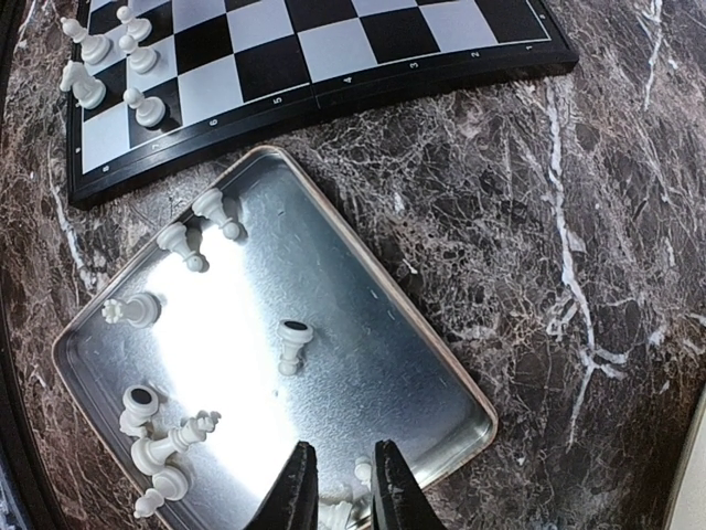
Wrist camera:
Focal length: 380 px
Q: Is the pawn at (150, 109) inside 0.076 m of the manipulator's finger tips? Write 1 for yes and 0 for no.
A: 0
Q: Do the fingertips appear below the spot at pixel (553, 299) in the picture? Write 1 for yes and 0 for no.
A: 1
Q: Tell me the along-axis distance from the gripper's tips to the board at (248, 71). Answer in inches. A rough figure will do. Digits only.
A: 5
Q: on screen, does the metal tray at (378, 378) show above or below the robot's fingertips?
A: above
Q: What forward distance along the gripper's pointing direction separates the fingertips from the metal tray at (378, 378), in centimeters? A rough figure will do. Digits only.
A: 6
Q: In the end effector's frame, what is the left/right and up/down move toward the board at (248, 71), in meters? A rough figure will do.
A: left 0.05, then up 0.10
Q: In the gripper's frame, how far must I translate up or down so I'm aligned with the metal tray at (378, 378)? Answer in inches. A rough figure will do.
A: down 1
